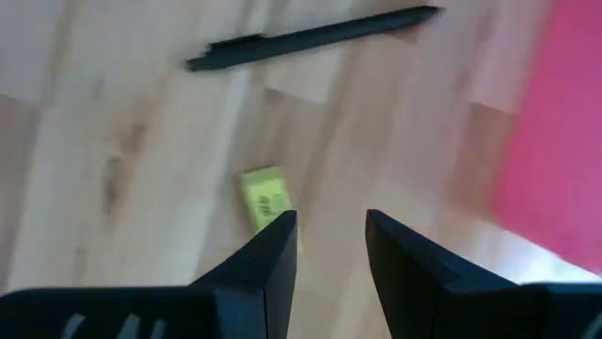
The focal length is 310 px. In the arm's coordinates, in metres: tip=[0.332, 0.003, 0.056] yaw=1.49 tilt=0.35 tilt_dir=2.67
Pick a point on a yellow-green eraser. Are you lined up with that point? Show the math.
Yellow-green eraser: pixel (264, 197)
Where the gripper would land: (309, 198)
Offset right in the image ~ -0.025 m
Offset up in the image ~ 0.002 m
Image right, in the arm's axes = (cos(yaw), sin(yaw)) = (cos(1.49), sin(1.49)) = (0.081, 0.997)
Image up, in the arm's axes = (-sin(yaw), cos(yaw)) = (-0.997, 0.081)
Move = offset right * image right + offset up * image up = -0.025 * (0.081, 0.997) + 0.002 * (-0.997, 0.081) = (-0.004, -0.025) m
Target = tip + move = (0.332, 0.003) + (-0.004, -0.025) = (0.328, -0.022) m
Length of the move = sqrt((-0.004)**2 + (-0.025)**2) = 0.025 m
Lined up (within 0.02 m)? 0.025 >= 0.02, so no
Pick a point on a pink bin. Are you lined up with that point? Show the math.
Pink bin: pixel (557, 141)
Where the gripper would land: (309, 198)
Offset right in the image ~ 0.168 m
Offset up in the image ~ 0.035 m
Image right, in the arm's axes = (cos(yaw), sin(yaw)) = (cos(1.49), sin(1.49)) = (0.081, 0.997)
Image up, in the arm's axes = (-sin(yaw), cos(yaw)) = (-0.997, 0.081)
Move = offset right * image right + offset up * image up = 0.168 * (0.081, 0.997) + 0.035 * (-0.997, 0.081) = (-0.021, 0.170) m
Target = tip + move = (0.332, 0.003) + (-0.021, 0.170) = (0.311, 0.173) m
Length of the move = sqrt((-0.021)**2 + 0.170**2) = 0.171 m
Lined up (within 0.02 m)? 0.171 >= 0.02, so no
